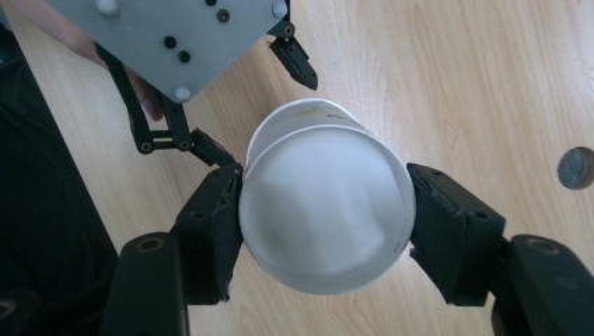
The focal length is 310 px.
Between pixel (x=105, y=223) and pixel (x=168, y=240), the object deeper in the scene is pixel (x=105, y=223).
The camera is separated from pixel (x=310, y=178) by 8.7 centimeters.
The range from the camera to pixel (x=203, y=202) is 7.6 centimeters.
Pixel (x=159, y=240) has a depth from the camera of 6.7 centimeters.
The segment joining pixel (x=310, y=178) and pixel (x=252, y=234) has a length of 2.4 centimeters.
